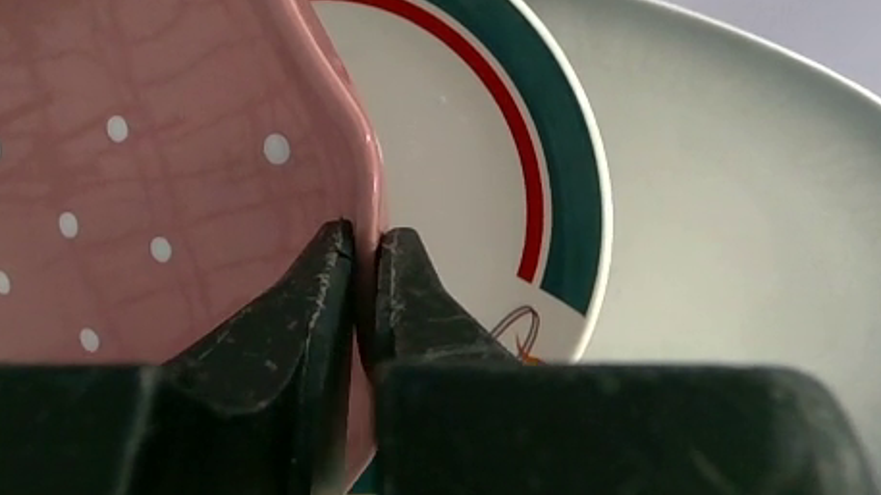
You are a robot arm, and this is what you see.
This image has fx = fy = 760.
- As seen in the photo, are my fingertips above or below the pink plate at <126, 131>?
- In the photo, the fingertips are below the pink plate at <126, 131>.
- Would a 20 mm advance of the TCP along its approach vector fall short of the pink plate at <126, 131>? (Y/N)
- Y
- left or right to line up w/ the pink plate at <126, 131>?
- That's left.
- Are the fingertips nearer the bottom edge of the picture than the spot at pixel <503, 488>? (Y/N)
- N.
